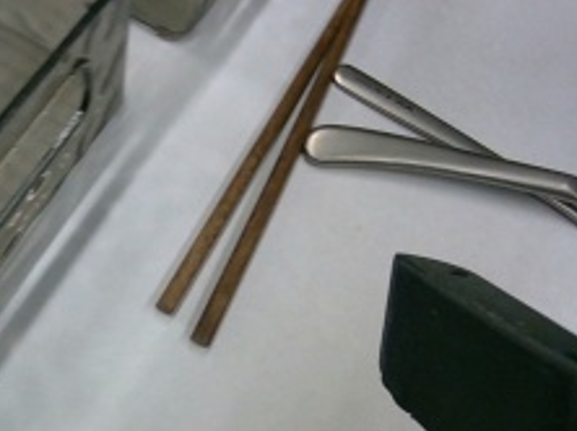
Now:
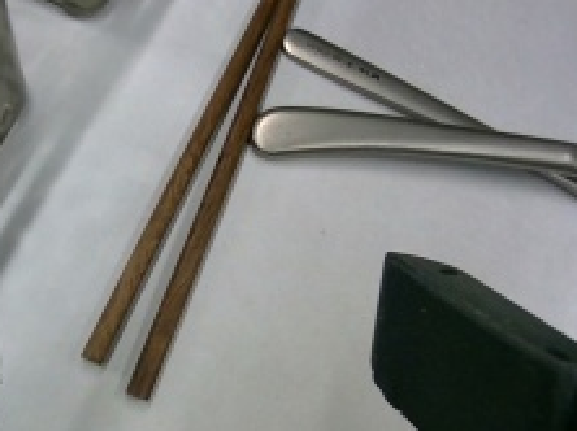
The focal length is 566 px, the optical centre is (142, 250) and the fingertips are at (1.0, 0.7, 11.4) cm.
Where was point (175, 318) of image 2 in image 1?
[235, 282]
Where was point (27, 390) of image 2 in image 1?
[108, 329]
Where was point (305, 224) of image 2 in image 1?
[344, 220]
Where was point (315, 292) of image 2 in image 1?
[350, 275]
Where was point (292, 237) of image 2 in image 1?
[333, 229]
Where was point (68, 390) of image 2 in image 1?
[142, 333]
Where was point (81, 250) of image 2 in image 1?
[160, 222]
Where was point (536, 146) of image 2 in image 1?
[539, 175]
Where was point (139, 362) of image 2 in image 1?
[203, 314]
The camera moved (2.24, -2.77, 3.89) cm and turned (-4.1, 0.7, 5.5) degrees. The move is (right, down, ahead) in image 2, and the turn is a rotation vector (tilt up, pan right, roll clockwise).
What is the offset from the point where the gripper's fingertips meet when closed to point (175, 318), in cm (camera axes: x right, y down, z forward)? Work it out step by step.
Match in image 1: (235, 282)
Lens distortion: small
With the camera's turn undone = (235, 282) rotated by (4.1, -0.7, -5.5) degrees = (229, 233)
Shift in y = 233 - 318 = -85 px
Pixels from centre = 233 - 250 = -17 px
Depth = (focal length · move down - pixels from centre · move ahead) / shift = (566 · (-2.77) - (-17) · 3.89) / (-85) = (-1567.82 - (-66.13)) / (-85) = -1501.69 / (-85) = 17.7 cm
Right of the camera = (x - centre x) · depth / focal length = (175 - 142) · 17.7 / 566 = 1.0 cm
Down from the camera = (y - centre y) · depth / focal length = (318 - 250) · 17.7 / 566 = 2.1 cm
Offset = (right, down, depth) - fingertips = (1.0, 2.1, 17.7) - (1.0, 0.7, 11.4) = (0.0, 1.4, 6.3) cm
Between the fingers? no
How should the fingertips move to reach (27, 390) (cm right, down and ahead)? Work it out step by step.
Match in image 1: (108, 329)
Lens distortion: small
With the camera's turn undone = (108, 329) rotated by (4.1, -0.7, -5.5) degrees = (107, 291)
Shift in y = 291 - 390 = -99 px
Pixels from centre = 291 - 250 = 41 px
Depth = (focal length · move down - pixels from centre · move ahead) / shift = (566 · (-2.77) - 41 · 3.89) / (-99) = (-1567.82 - 159.49) / (-99) = -1727.31 / (-99) = 17.4 cm
Right of the camera = (x - centre x) · depth / focal length = (27 - 142) · 17.4 / 566 = -3.5 cm
Down from the camera = (y - centre y) · depth / focal length = (390 - 250) · 17.4 / 566 = 4.3 cm
Offset = (right, down, depth) - fingertips = (-3.5, 4.3, 17.4) - (1.0, 0.7, 11.4) = (-4.5, 3.6, 6.0) cm
Between the fingers? no
